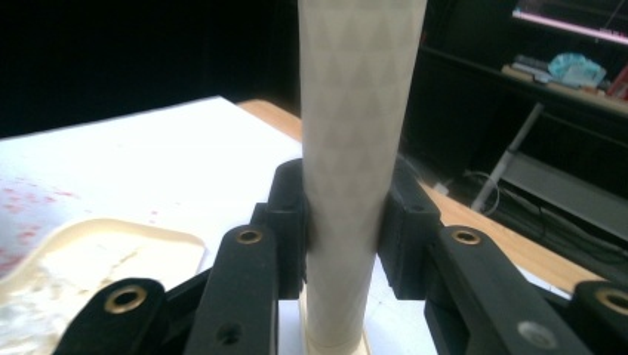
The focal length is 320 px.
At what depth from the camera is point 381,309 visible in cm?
26.0

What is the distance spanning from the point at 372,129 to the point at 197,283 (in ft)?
0.167

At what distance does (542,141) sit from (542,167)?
0.398 feet

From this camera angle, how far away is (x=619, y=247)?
1.573m

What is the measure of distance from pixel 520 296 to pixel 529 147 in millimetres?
1626

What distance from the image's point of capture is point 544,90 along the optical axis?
0.872 metres

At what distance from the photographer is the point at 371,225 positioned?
87 millimetres

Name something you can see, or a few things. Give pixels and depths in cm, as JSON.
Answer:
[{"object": "dustpan", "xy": [111, 238], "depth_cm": 26.1}]

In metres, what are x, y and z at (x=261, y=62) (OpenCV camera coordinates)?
(-0.239, -0.527, 1.480)

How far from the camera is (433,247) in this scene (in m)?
0.076

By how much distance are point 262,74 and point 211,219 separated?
130.8 cm

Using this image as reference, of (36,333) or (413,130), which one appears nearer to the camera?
(36,333)

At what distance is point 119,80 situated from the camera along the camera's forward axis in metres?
1.092

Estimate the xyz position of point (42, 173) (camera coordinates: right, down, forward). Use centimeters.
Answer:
(-26.2, -0.3, 30.8)

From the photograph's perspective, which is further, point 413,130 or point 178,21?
point 413,130

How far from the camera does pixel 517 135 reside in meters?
1.380

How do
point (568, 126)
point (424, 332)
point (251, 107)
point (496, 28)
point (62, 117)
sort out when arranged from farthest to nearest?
point (496, 28) > point (568, 126) > point (62, 117) > point (251, 107) > point (424, 332)

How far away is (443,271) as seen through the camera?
0.068m
